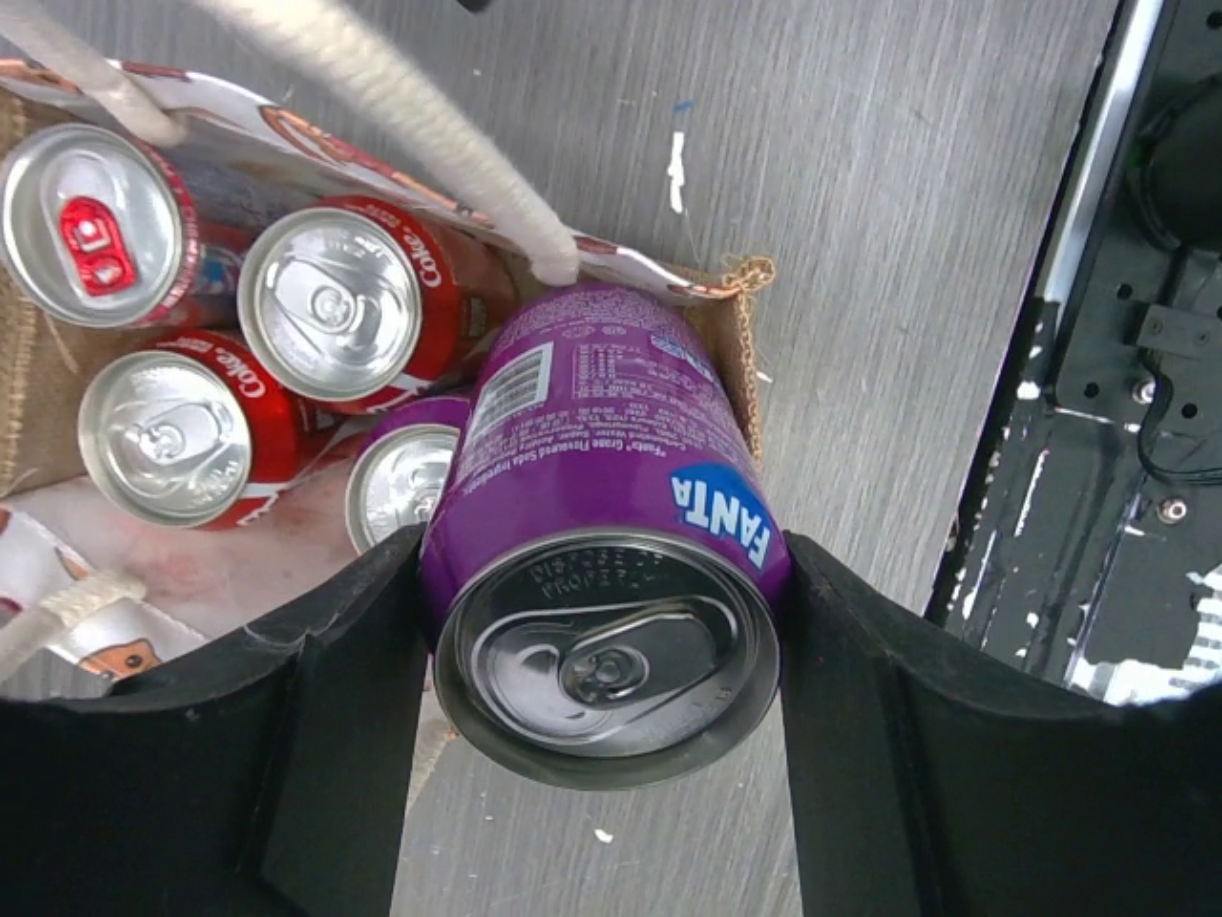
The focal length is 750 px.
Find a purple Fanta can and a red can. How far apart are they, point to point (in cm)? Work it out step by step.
Purple Fanta can: pixel (604, 562), depth ≈ 10.6 cm
Red can: pixel (367, 304), depth ≈ 21.1 cm
Gap in the image plane ≈ 9.0 cm
Depth gap = 21.1 − 10.6 = 10.5 cm
Straight-line distance = √(gap in the image plane² + depth gap²) = √(9.0² + 10.5²) = 13.8 cm
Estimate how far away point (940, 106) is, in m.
0.297
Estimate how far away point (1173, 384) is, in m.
0.299
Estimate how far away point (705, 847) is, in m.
0.365
